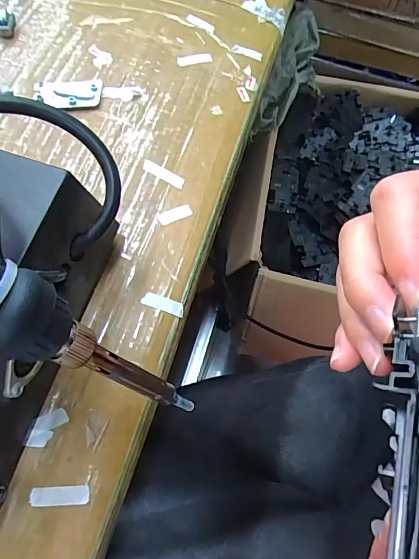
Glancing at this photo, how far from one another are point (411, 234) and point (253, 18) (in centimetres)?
20.0

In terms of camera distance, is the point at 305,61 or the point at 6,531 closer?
the point at 6,531

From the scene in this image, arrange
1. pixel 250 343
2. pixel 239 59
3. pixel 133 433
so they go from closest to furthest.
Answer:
pixel 133 433 → pixel 239 59 → pixel 250 343

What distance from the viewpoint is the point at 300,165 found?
0.72 metres

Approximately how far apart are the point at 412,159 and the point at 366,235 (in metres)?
0.65

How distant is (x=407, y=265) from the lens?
0.420 feet

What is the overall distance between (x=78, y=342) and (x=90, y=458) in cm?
5.9

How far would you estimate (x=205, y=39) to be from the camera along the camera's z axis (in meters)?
0.25

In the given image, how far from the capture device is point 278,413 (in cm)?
38.4

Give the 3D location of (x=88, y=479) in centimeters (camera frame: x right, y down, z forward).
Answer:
(-4.4, 7.3, 15.2)

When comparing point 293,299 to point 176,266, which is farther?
point 293,299

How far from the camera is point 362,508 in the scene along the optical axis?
11.54 inches

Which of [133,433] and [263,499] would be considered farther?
[263,499]

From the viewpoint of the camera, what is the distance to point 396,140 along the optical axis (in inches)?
27.71

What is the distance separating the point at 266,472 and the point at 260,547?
57 mm

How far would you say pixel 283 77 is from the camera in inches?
27.17

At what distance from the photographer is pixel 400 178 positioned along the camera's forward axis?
13.9 centimetres

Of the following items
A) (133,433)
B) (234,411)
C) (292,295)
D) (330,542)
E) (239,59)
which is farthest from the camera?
(292,295)

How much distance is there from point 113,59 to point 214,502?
326 mm

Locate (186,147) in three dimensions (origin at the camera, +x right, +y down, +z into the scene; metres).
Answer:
(-0.012, -0.069, 0.216)

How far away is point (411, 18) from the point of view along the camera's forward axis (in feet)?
2.39

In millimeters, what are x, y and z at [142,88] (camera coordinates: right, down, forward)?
(-37, -105, 227)

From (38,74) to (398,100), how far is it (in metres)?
0.76
